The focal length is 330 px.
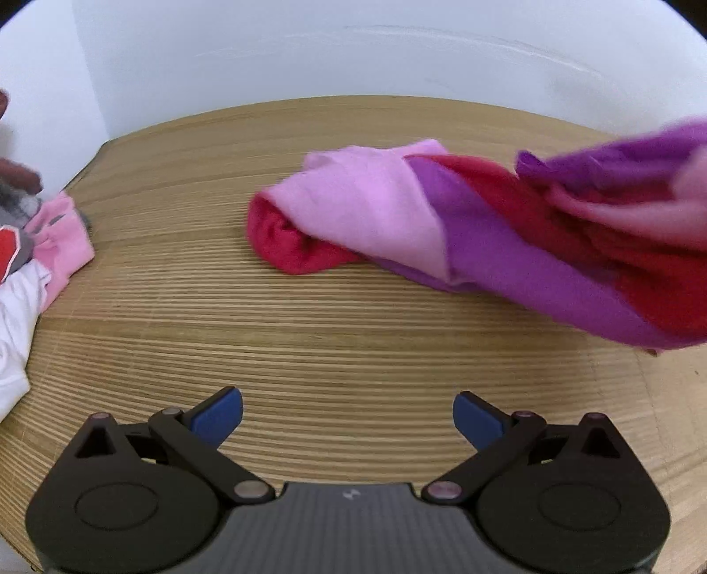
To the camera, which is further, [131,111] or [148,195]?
[131,111]

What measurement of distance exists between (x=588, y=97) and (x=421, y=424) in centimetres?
74.5

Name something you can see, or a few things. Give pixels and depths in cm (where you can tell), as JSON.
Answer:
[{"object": "fleece garment", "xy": [464, 229]}, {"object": "bamboo mat", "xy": [309, 345], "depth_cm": 23.8}]

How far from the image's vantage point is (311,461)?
186 mm

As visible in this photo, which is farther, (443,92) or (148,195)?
(443,92)

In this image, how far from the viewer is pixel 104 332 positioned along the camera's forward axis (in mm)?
244

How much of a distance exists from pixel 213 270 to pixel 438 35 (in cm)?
57.6

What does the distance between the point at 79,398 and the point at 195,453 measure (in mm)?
241

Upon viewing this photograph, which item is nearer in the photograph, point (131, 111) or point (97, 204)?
point (97, 204)

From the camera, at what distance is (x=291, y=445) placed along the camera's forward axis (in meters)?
0.192

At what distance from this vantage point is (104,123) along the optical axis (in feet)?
1.926

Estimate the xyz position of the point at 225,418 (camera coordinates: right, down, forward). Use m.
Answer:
(-0.047, 0.040, 0.110)

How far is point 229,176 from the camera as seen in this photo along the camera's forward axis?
363 mm

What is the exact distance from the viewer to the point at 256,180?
0.351 metres

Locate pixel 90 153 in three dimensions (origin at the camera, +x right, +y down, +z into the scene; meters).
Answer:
(-0.644, -0.382, 0.551)

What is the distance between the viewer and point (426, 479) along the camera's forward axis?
0.181 meters

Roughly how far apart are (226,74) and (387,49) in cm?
34.7

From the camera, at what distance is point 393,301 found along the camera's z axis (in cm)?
26.0
